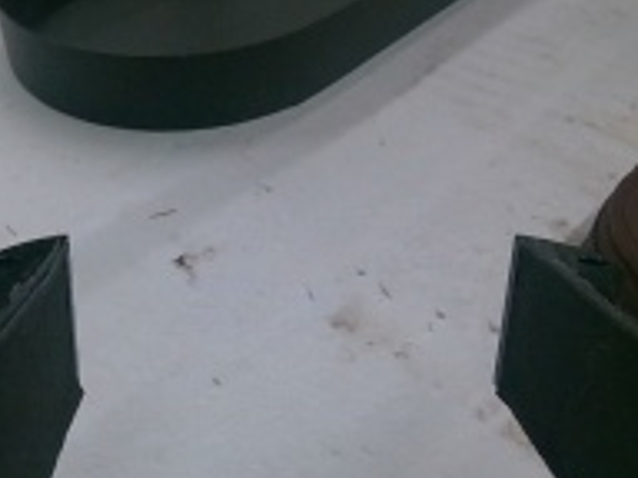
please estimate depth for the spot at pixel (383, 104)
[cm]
Roughly 27.3 cm.
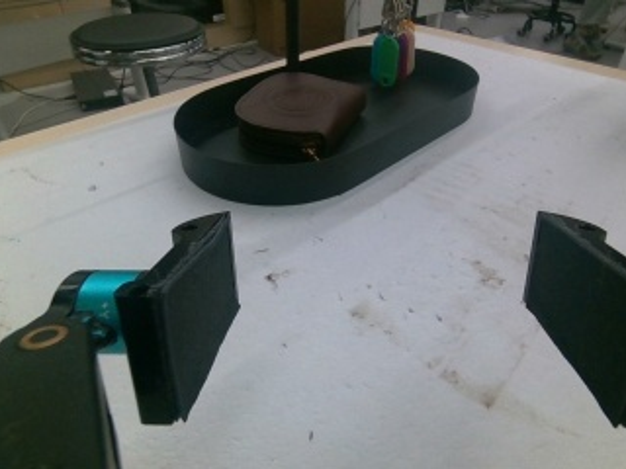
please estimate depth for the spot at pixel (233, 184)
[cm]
Roughly 27.5 cm.
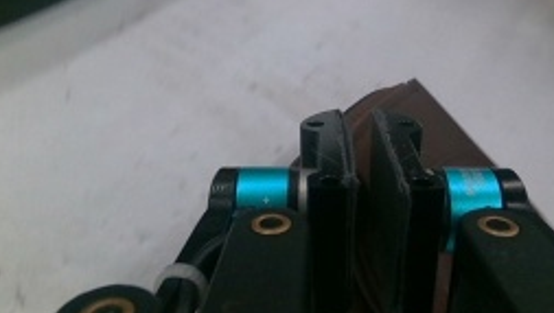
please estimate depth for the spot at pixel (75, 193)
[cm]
Roughly 14.5 cm.
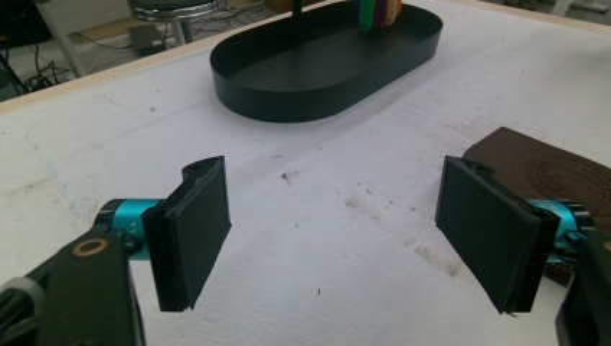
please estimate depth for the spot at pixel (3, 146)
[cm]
Roughly 25.2 cm.
